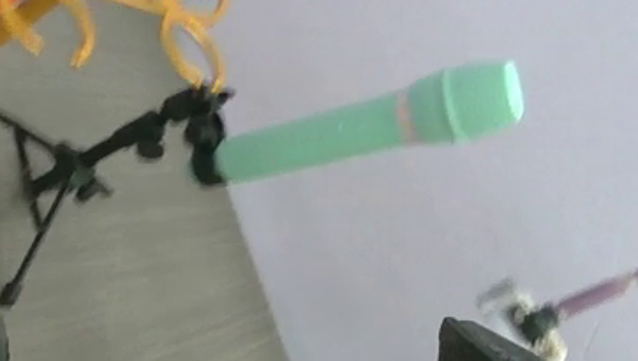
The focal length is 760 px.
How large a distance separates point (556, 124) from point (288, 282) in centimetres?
35.7

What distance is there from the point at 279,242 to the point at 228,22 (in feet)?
0.94

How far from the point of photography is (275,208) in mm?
949

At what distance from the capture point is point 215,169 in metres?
0.54

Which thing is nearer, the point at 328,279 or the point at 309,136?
the point at 309,136

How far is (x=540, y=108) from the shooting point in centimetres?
82.7

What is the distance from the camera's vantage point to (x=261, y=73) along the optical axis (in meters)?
0.96

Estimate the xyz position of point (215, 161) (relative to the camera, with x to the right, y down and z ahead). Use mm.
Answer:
(-74, -13, 540)

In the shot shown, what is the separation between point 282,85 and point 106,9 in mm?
229

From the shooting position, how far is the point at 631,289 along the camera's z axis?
790mm

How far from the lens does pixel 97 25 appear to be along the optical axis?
83.6 centimetres

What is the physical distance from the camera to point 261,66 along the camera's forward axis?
37.84 inches

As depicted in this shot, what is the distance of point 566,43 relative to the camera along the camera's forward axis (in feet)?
2.68

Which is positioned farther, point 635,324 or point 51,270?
point 635,324

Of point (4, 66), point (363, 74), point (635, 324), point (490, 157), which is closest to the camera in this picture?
point (4, 66)

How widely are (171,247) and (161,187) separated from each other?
70 mm

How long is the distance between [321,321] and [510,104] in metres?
0.52

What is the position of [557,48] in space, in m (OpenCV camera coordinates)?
(0.241, -0.133, 0.820)

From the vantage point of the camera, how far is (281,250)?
94.8 cm

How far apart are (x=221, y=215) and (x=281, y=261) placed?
0.332 feet

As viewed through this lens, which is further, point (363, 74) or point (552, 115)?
point (363, 74)

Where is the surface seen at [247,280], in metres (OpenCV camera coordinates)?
(-0.086, 0.120, 0.899)

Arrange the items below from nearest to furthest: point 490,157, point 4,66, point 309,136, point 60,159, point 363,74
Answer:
point 309,136 < point 60,159 < point 4,66 < point 490,157 < point 363,74
